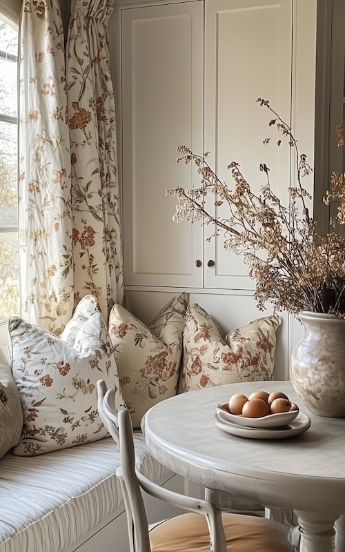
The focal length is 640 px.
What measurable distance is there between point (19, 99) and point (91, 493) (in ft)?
5.33

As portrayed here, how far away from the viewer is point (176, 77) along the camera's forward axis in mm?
3000

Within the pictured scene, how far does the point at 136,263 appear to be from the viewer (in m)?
3.15

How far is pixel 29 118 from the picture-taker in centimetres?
271

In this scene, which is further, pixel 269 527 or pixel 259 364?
pixel 259 364

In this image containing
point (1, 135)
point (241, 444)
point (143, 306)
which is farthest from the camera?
point (143, 306)

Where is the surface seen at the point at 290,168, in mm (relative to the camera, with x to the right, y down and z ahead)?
(518, -473, 2820)

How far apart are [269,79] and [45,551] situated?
6.86 feet

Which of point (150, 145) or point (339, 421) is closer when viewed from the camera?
point (339, 421)

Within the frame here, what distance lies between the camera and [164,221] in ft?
10.1

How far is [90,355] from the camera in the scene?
2.43 metres

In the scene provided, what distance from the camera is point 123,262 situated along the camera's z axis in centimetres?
318

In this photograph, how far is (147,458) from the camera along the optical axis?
7.95 feet

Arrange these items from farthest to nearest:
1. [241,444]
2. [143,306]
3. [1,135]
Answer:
[143,306] → [1,135] → [241,444]

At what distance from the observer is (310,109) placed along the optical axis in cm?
278

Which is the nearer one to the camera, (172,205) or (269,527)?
(269,527)

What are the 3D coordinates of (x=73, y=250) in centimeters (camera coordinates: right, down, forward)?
(-45, -12, 293)

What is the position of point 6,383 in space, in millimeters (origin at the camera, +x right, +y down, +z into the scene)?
(-571, 372, 2217)

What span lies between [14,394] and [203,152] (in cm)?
141

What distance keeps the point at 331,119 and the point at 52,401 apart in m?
1.82

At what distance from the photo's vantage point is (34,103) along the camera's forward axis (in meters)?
2.71

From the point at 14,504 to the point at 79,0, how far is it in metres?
2.17

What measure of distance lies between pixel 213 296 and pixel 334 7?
1454mm
